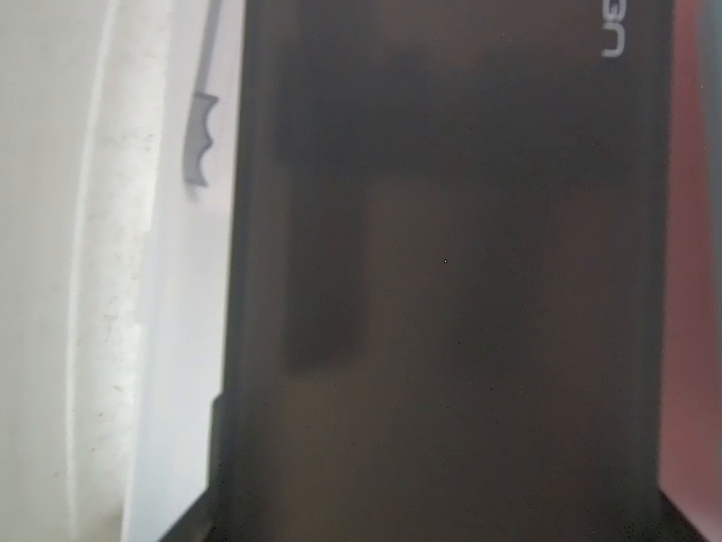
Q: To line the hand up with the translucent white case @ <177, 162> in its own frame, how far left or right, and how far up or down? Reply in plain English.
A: The in-plane displacement from the gripper axis to the translucent white case @ <177, 162> amounts to 8.1 centimetres to the left and 3.5 centimetres up.
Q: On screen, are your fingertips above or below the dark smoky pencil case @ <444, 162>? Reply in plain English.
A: In the picture, the fingertips are below the dark smoky pencil case @ <444, 162>.
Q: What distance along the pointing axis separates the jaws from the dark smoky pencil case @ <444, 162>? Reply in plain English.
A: Approximately 0.7 centimetres.
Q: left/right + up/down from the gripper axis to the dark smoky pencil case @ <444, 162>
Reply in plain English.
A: Shift 0.1 centimetres to the left and 6.2 centimetres up.
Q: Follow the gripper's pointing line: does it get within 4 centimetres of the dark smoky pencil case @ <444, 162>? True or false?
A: false
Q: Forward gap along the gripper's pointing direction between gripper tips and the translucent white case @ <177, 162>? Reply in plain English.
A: 8.0 centimetres ahead.
